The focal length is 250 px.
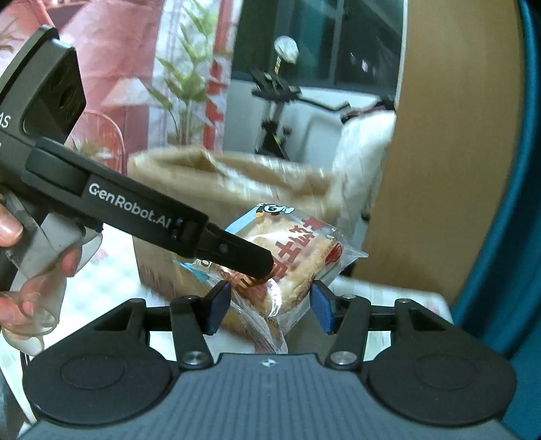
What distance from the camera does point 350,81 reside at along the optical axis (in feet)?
5.53

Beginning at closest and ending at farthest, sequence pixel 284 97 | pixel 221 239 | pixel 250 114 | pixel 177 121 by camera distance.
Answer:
1. pixel 221 239
2. pixel 177 121
3. pixel 284 97
4. pixel 250 114

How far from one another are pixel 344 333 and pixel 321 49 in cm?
228.8

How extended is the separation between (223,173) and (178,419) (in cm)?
46.7

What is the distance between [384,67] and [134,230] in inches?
80.20

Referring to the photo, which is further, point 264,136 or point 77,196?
point 264,136

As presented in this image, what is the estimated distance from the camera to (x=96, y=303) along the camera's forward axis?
1.085 feet

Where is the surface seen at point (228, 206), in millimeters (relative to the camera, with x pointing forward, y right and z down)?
(262, -43, -18)

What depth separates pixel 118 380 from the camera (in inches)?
1.65

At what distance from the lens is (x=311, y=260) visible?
0.457 feet

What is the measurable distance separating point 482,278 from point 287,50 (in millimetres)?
2027

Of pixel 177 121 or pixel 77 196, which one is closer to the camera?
pixel 77 196

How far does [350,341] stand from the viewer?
6.4 centimetres

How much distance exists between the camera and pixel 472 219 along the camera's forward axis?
482 millimetres

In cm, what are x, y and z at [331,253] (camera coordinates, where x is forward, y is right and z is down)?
(14.5, 3.7, 1.7)

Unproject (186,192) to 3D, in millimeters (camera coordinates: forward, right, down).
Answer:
(277, -94, -37)

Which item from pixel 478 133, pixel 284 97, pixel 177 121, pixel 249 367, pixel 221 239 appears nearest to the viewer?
pixel 249 367

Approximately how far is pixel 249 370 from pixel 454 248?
66.6 centimetres

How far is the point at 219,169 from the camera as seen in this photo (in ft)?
1.57

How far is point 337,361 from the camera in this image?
56 millimetres

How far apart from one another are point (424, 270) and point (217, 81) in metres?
1.14

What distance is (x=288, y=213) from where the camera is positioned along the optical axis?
6.77 inches

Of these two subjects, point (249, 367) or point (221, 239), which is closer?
point (249, 367)
